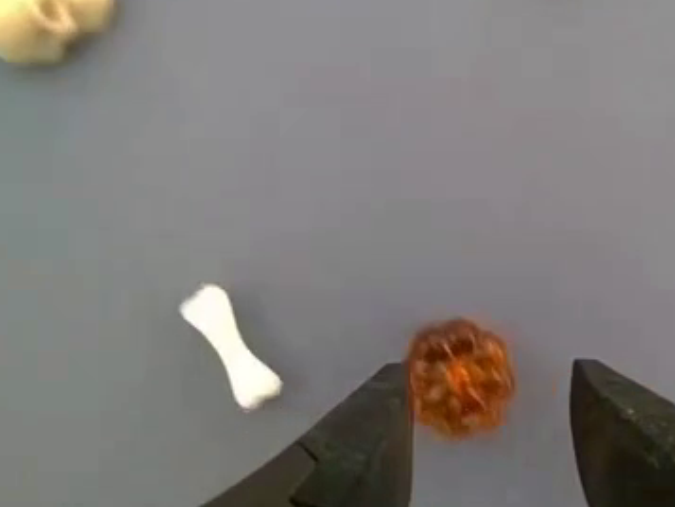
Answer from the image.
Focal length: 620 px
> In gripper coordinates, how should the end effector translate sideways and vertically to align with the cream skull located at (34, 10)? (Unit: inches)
3.3 in left, 2.6 in up
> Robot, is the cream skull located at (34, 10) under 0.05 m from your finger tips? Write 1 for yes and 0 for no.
0
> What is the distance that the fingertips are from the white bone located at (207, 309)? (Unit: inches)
2.3 in
